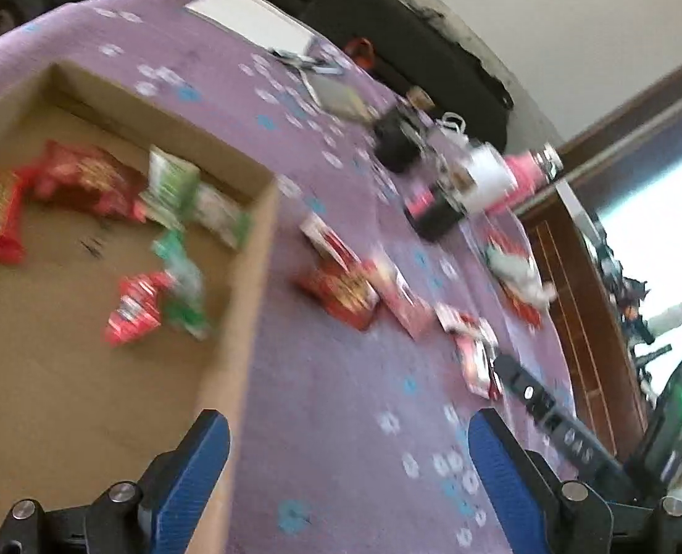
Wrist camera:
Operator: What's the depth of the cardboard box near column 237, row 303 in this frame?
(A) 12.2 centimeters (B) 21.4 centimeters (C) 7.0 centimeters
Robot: (B)
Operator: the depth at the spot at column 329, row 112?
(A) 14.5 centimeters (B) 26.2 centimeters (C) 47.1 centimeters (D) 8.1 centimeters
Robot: (C)
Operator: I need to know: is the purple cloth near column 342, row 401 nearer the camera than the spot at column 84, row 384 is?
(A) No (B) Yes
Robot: (A)
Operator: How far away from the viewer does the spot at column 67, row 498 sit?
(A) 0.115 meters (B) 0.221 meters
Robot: (A)
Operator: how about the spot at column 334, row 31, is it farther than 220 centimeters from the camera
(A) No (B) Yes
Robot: (A)
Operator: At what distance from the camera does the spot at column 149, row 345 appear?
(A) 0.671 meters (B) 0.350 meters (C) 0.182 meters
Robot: (C)
